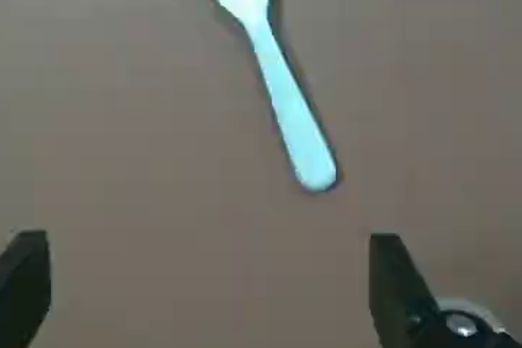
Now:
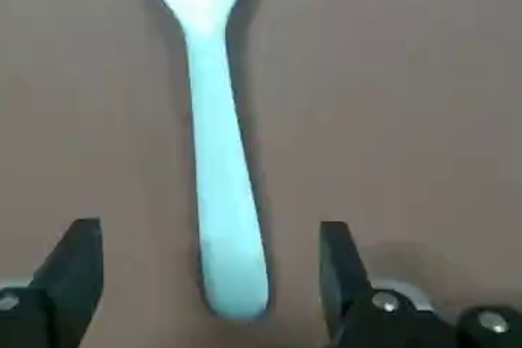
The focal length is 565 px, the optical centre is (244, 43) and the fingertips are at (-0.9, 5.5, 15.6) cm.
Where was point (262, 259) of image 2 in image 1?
[325, 146]
